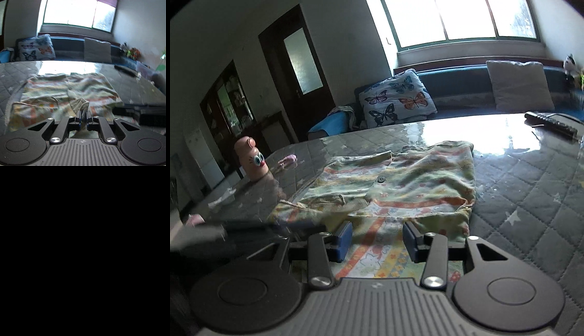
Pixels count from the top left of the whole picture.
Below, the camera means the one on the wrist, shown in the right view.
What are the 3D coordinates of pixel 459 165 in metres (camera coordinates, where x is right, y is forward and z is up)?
(0.137, 0.301, 0.024)

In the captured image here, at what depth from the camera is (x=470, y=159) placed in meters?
0.295

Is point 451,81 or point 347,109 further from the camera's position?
point 347,109

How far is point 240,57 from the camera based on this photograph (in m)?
2.096

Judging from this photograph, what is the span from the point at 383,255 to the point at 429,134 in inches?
13.97

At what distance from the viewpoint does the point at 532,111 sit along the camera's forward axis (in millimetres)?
1152

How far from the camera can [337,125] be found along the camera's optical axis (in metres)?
1.623

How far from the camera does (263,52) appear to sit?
6.462 ft

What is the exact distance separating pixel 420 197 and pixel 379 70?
194.3 centimetres

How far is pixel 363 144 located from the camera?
526mm

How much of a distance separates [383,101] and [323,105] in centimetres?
123.3

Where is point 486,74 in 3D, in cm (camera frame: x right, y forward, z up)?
(98.2, 134.9, 95.0)

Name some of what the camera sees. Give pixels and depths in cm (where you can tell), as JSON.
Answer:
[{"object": "dark remote", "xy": [550, 121]}, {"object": "butterfly cushion", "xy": [397, 97], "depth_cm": 156.2}, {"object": "button", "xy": [381, 179], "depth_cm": 35.0}, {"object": "garment", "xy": [403, 181], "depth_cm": 33.0}]

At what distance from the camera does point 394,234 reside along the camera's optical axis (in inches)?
8.56

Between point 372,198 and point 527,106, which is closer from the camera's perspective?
point 372,198

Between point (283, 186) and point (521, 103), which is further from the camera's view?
point (521, 103)

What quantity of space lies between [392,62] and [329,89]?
0.812 m

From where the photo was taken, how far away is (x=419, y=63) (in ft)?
6.309
